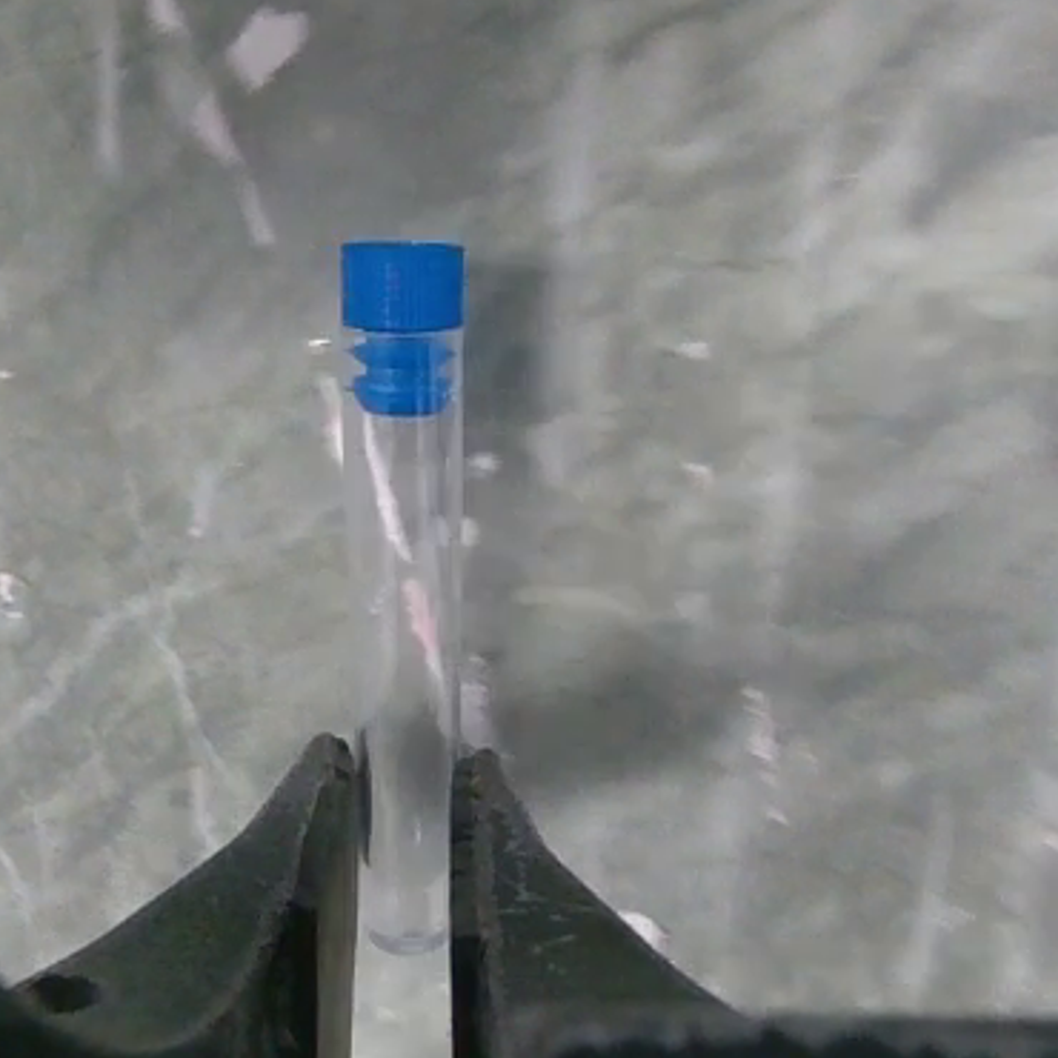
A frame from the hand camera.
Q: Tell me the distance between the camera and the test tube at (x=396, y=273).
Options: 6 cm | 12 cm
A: 12 cm
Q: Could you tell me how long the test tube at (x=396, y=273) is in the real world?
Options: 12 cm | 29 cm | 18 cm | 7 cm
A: 7 cm
